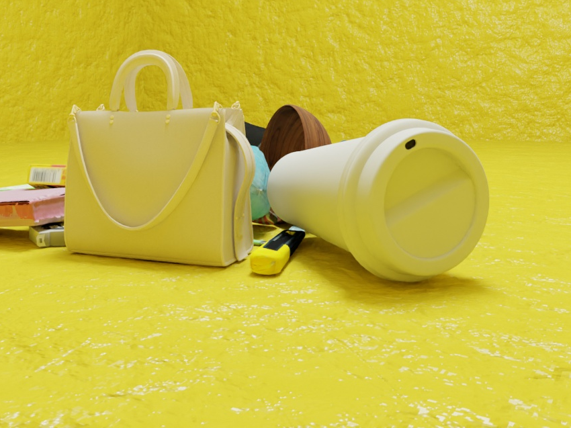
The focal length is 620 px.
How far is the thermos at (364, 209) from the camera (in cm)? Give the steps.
Edges: (269, 200), (488, 200)
Actual size across the view: about 20.4 cm
Size in the image = 488 - 269 = 219 px
Depth = focal length * actual size / size in the image = 620 * 20.4 / 219 = 57.8 cm
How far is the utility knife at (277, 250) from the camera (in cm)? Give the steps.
Edges: (250, 269), (305, 234)
Actual size across the view: about 6.5 cm
Size in the image = sqrt((305 - 250)^2 + (269 - 234)^2) = 65 px
Depth = focal length * actual size / size in the image = 620 * 6.5 / 65 = 62.0 cm
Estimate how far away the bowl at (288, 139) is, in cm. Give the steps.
Edges: (321, 123), (260, 222)
Actual size across the view: about 14.6 cm
Size in the image = sqrt((321 - 260)^2 + (222 - 123)^2) = 116 px
Depth = focal length * actual size / size in the image = 620 * 14.6 / 116 = 78.0 cm
